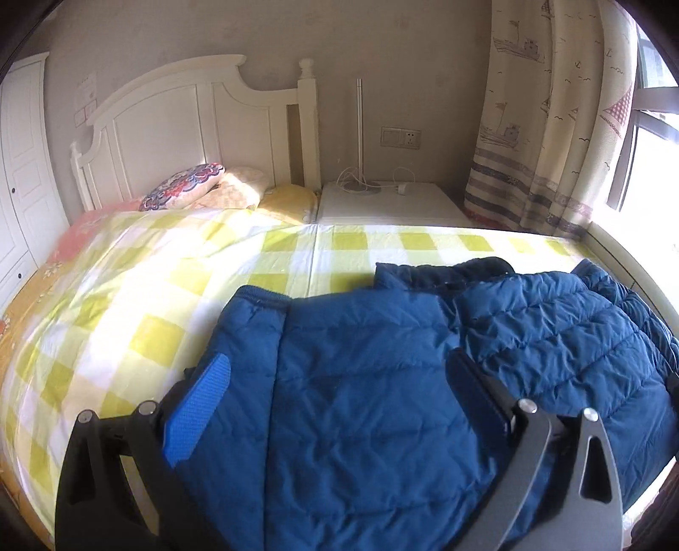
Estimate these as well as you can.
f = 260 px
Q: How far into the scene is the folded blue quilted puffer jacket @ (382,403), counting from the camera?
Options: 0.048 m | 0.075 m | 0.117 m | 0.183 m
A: 0.183 m
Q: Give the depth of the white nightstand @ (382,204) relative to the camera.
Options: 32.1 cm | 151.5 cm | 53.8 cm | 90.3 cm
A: 90.3 cm
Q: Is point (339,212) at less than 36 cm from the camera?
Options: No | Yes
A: No
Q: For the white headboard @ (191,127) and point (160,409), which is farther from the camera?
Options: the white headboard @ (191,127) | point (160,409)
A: the white headboard @ (191,127)
